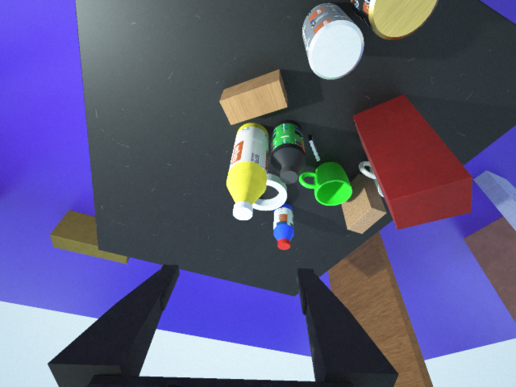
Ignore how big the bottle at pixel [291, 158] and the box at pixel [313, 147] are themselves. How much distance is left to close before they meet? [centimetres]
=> 1.3
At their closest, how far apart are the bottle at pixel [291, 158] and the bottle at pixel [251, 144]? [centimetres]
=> 0.7
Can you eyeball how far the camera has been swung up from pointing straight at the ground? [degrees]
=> 45
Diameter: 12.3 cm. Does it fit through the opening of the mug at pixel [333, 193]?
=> no
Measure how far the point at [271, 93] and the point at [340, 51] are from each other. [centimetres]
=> 13.7
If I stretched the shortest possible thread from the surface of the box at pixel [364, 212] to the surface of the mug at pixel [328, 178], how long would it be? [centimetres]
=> 2.6
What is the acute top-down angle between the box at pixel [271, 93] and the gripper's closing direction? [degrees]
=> 22
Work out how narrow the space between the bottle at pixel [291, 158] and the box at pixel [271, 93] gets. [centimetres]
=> 4.7
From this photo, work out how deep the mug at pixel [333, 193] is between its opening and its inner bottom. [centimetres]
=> 6.7
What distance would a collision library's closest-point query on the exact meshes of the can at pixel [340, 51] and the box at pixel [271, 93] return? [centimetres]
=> 5.6
